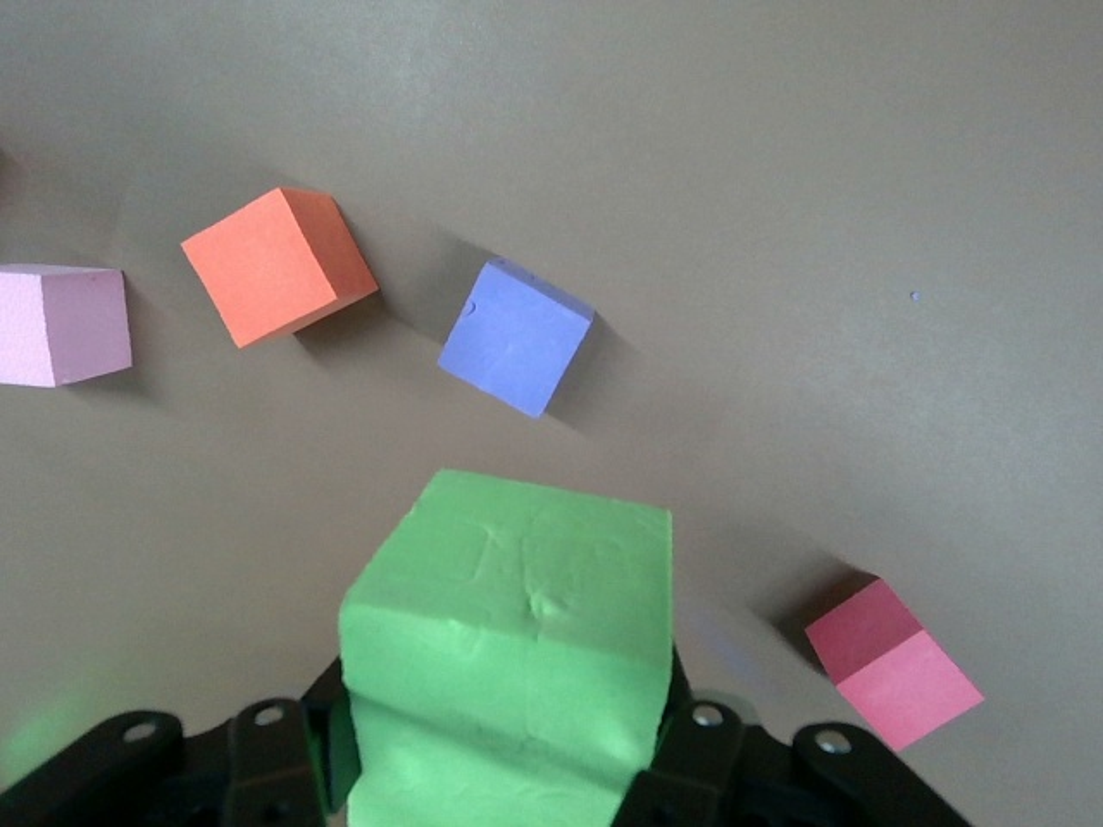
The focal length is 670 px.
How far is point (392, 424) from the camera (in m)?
0.415
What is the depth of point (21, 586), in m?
0.468
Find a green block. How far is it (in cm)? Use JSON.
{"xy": [507, 645], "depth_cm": 11.5}
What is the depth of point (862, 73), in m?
0.344
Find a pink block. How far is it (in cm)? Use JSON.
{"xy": [886, 664], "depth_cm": 37.1}
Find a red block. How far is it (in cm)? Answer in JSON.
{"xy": [281, 266], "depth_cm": 33.2}
